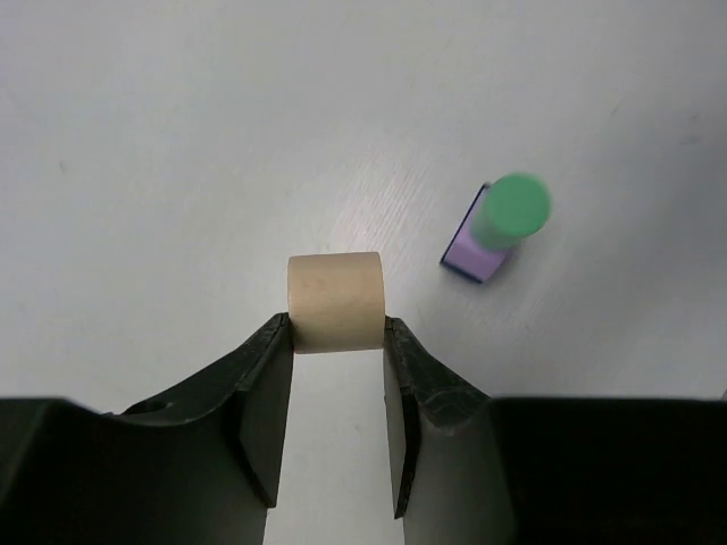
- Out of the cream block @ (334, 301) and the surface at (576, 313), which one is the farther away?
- the surface at (576, 313)
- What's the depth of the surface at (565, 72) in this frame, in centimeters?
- 32.5 cm
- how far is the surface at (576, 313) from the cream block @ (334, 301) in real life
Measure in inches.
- 9.5 in
